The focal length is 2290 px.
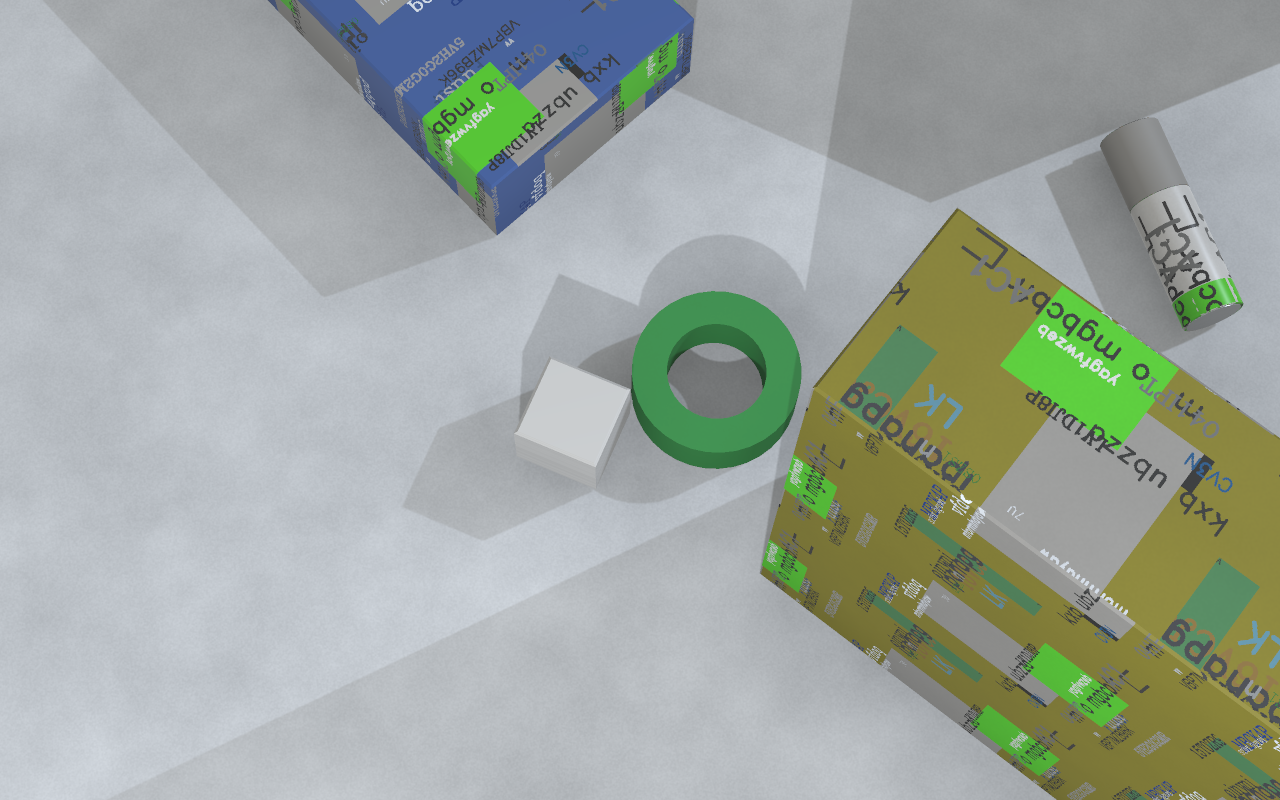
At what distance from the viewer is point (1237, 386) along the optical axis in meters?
0.756

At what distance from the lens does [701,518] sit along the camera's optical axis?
740 mm

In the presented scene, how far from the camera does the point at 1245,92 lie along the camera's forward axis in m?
0.788

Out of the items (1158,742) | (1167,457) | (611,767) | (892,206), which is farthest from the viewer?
(892,206)

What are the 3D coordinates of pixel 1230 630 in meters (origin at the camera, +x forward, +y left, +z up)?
(0.531, -0.137, -0.053)

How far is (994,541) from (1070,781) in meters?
0.163

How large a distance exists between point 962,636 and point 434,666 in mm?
179

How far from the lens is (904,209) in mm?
773

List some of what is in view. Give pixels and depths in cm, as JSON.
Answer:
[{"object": "battery", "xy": [1171, 224], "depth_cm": 75.1}]

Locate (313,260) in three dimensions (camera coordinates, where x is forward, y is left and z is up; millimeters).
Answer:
(765, 109, 47)

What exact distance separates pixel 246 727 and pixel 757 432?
0.186 meters

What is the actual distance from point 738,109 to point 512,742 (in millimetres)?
229

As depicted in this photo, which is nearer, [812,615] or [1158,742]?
[1158,742]

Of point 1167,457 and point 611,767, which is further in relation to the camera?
point 611,767

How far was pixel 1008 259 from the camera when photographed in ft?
1.829

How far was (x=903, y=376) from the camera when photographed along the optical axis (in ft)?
1.798

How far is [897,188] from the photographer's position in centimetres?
77.5

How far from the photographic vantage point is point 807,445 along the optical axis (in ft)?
1.927
